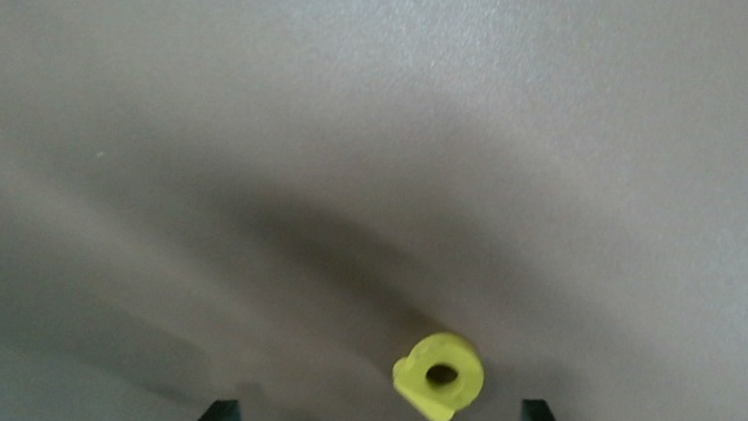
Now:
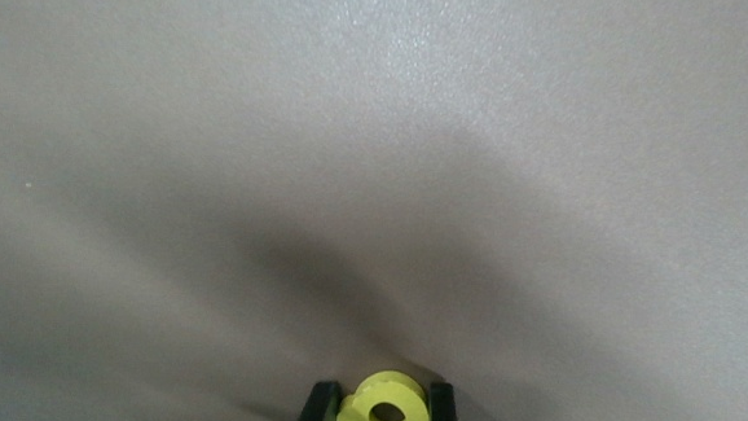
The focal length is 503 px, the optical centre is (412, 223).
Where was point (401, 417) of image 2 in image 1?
[455, 376]
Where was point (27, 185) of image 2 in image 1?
[99, 153]
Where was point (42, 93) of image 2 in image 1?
[113, 61]
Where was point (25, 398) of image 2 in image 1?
[99, 359]
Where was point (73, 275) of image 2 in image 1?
[144, 241]
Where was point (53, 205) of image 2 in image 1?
[124, 172]
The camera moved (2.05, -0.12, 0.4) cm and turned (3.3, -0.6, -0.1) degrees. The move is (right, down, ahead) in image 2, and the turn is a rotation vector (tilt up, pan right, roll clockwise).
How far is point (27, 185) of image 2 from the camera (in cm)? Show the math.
Same point in image 1: (99, 153)
Lens distortion: small
Corrected for the turn = (99, 153) rotated by (-3.3, 0.6, 0.1) degrees = (108, 182)
Parallax in x = 108 - 27 = 81 px
Pixels from centre = 108 - 412 = -304 px
Depth = (focal length * move right - pixels from centre * move ahead) / parallax = (503 * 2.05 - (-304) * 0.4) / 81 = (1031.15 - (-121.6)) / 81 = 1152.75 / 81 = 14.2 cm
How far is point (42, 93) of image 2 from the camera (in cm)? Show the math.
Same point in image 1: (113, 61)
Lens distortion: small
Corrected for the turn = (113, 61) rotated by (-3.3, 0.6, 0.1) degrees = (125, 93)
Parallax in x = 125 - 42 = 83 px
Pixels from centre = 125 - 412 = -287 px
Depth = (focal length * move right - pixels from centre * move ahead) / parallax = (503 * 2.05 - (-287) * 0.4) / 83 = (1031.15 - (-114.8)) / 83 = 1145.95 / 83 = 13.8 cm
